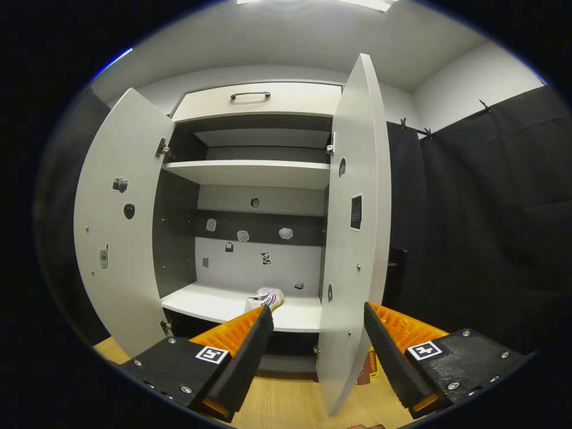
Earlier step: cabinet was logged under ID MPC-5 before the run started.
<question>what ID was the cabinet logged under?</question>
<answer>The cabinet was logged under MPC-5.</answer>
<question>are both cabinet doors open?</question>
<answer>Yes, both open.</answer>
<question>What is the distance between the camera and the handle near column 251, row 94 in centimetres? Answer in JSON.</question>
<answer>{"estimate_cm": 43.1}</answer>
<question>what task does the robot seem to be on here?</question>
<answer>Looks like reaching into or working at a cabinet.</answer>
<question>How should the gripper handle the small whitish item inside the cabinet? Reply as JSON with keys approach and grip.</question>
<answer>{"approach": "come in slowly from the front, keeping clear of the doors", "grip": "close gently and stop at light contact"}</answer>
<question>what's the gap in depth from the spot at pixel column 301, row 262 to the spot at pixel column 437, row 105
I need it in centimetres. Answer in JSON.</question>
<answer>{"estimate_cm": 31.9}</answer>
